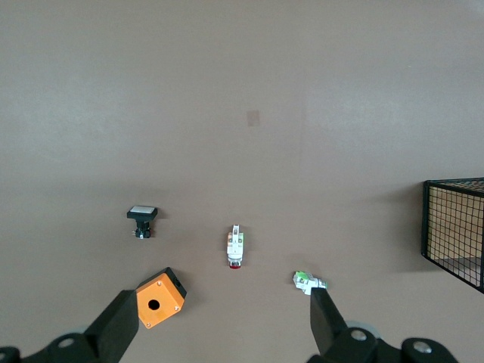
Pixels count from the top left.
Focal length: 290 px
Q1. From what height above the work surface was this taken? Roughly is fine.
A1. 571 millimetres

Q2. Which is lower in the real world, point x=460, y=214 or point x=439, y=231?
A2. point x=439, y=231

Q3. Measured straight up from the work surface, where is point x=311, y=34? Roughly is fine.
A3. 0 millimetres

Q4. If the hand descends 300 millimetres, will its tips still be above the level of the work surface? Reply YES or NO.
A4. YES

